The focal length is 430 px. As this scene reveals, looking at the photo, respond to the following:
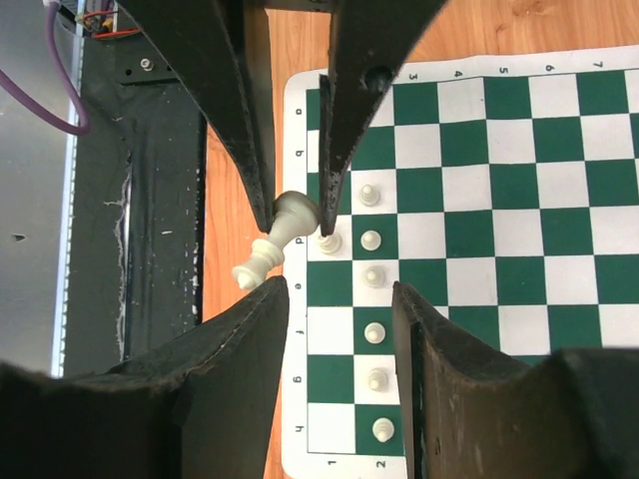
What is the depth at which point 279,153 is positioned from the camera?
371 millimetres

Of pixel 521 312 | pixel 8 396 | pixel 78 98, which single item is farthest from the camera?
pixel 78 98

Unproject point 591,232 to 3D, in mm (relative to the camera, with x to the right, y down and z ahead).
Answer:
(208, -6, 309)

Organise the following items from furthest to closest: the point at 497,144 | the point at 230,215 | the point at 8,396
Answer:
the point at 230,215 > the point at 497,144 > the point at 8,396

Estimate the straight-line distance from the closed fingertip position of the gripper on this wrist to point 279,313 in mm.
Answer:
26

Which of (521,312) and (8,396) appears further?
(521,312)

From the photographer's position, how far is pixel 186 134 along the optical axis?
1.283 ft

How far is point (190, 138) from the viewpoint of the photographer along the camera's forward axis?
39.0 cm

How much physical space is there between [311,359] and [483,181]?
0.197 metres

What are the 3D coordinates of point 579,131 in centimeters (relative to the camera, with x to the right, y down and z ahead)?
(20.6, -8.6, 32.1)

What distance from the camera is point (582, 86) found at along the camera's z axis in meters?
0.325

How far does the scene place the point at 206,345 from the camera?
0.092 meters

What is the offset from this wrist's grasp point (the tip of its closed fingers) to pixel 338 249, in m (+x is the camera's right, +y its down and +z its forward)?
(0.010, -0.009, 0.198)

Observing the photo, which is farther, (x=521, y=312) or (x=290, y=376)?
(x=290, y=376)

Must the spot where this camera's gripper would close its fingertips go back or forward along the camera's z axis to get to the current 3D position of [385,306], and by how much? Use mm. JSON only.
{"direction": "forward", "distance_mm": 185}

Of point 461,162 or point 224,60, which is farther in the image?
point 461,162

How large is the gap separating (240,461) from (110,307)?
0.334m

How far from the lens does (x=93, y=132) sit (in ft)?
1.333

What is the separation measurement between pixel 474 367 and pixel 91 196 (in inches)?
15.91

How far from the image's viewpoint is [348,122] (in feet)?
0.385

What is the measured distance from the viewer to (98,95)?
1.350 feet

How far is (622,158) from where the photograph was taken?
312 mm

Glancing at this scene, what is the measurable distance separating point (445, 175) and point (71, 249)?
33.0 centimetres

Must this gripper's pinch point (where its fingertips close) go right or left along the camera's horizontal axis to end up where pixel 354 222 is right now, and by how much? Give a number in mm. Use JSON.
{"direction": "right", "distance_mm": 23}

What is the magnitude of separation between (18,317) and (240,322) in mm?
384

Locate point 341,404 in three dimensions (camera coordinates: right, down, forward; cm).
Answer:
(1.8, 12.8, 33.1)

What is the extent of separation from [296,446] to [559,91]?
351 mm
